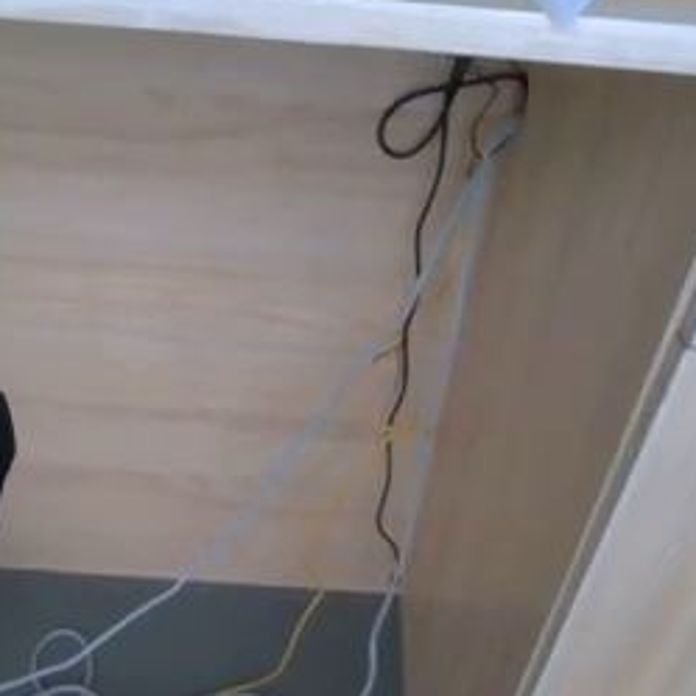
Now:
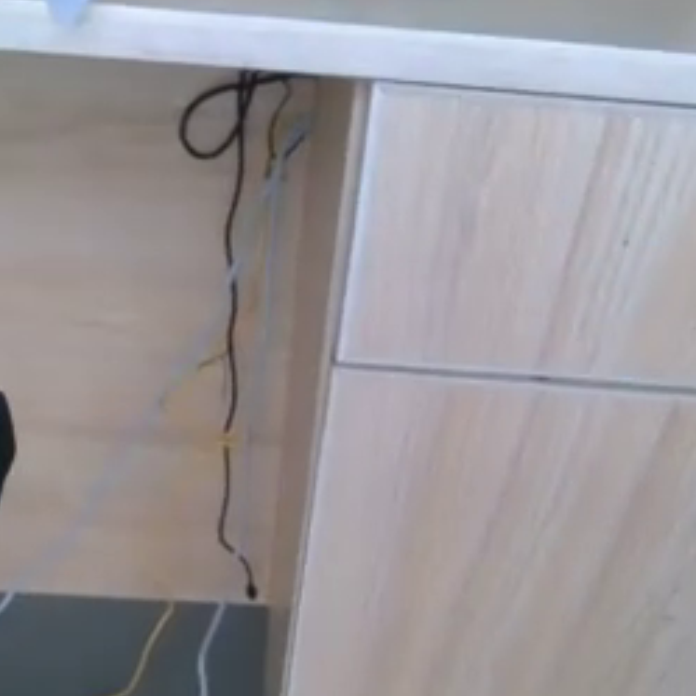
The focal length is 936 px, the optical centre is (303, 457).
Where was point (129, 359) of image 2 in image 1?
[300, 351]
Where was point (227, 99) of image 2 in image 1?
[431, 100]
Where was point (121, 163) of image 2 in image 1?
[319, 162]
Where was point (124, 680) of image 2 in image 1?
[272, 664]
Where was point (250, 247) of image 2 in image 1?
[441, 243]
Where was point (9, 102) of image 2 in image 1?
[220, 103]
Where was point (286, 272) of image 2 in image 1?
[466, 268]
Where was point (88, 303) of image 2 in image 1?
[267, 297]
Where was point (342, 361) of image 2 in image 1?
out of view
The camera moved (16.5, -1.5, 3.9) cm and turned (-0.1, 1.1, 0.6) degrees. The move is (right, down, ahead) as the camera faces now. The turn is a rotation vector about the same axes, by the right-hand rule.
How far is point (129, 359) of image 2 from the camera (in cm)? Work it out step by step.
Same point in image 1: (300, 351)
Lens distortion: small
Without the rotation = (300, 351) rotated by (0.1, -1.1, -0.6) degrees = (281, 349)
Disparity in x = 281 - 129 = 152 px
Pixels from centre = 281 - 303 = -22 px
Depth = (focal length * move right - pixels from centre * move ahead) / disparity = (936 * 16.5 - (-22) * 3.9) / 152 = (15444 - (-85.8)) / 152 = 15529.8 / 152 = 102.2 cm
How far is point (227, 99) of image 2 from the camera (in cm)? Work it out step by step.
Same point in image 1: (431, 100)
Lens distortion: small
Without the rotation = (431, 100) rotated by (0.1, -1.1, -0.6) degrees = (409, 98)
Disparity in x = 409 - 227 = 182 px
Pixels from centre = 409 - 303 = 106 px
Depth = (focal length * move right - pixels from centre * move ahead) / disparity = (936 * 16.5 - 106 * 3.9) / 182 = (15444 - 413.4) / 182 = 15030.6 / 182 = 82.6 cm
